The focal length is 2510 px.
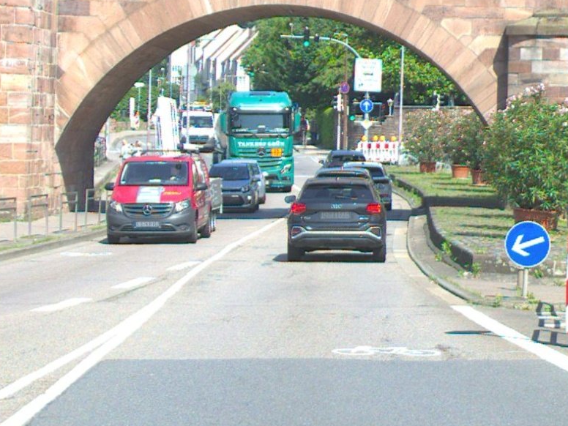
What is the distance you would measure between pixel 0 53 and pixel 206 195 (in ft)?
31.0

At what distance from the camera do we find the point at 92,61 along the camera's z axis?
65.5m

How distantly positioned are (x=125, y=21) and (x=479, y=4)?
9.19m

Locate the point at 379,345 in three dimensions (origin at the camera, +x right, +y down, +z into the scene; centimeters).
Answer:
(90, 124, 2357)

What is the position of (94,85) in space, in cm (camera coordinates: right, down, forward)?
(-493, -331, 6556)

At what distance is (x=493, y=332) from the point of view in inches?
1016

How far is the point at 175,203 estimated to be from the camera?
53.4 meters

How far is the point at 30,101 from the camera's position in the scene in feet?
200

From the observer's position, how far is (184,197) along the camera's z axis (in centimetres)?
5341

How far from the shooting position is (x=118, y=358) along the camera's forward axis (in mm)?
21635

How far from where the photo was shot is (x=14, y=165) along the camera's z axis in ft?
200

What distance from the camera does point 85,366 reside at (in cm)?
2075

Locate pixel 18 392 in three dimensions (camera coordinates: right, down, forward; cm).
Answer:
(-191, 129, 1816)

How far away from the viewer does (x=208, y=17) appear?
6533 cm
